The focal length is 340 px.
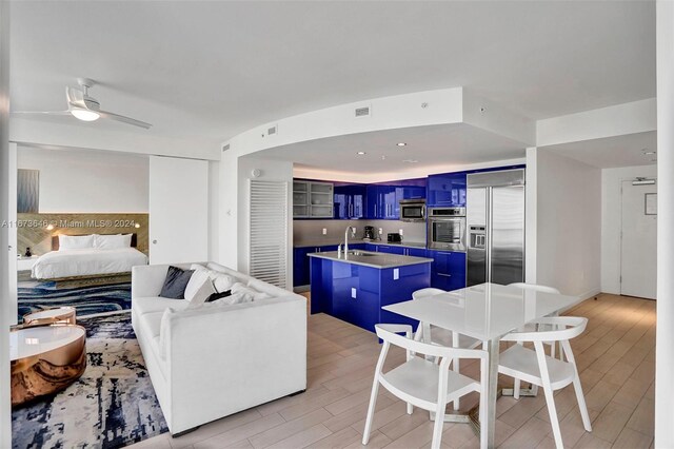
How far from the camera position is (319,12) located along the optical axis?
1971 mm

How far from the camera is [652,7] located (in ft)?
6.23

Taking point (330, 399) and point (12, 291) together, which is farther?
point (12, 291)

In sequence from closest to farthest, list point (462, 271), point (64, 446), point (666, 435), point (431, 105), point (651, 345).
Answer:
point (666, 435), point (64, 446), point (431, 105), point (651, 345), point (462, 271)

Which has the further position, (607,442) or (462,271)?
(462,271)

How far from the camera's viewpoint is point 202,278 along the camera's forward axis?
3.78m

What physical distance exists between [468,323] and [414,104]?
2.07 meters

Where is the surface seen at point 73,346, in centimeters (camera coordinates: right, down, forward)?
(-215, 99, 277)

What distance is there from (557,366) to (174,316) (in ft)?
8.32

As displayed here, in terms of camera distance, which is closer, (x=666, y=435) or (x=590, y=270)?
(x=666, y=435)

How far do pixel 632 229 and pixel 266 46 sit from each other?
6787mm

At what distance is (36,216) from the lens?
687cm

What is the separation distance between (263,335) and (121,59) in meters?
2.35

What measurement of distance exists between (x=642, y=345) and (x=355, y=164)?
4.44 metres

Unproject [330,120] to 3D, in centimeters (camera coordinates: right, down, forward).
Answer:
(-7, -112, 368)

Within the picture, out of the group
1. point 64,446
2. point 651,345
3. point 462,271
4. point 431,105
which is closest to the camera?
point 64,446

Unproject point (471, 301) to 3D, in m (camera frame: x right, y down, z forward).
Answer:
(1.04, 0.60, 2.63)

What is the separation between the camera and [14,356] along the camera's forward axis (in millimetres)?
2479

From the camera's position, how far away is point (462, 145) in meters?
4.21

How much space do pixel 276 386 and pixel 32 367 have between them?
1833 millimetres

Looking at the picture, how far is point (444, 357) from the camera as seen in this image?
181cm

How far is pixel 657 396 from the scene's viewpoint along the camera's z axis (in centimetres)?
152
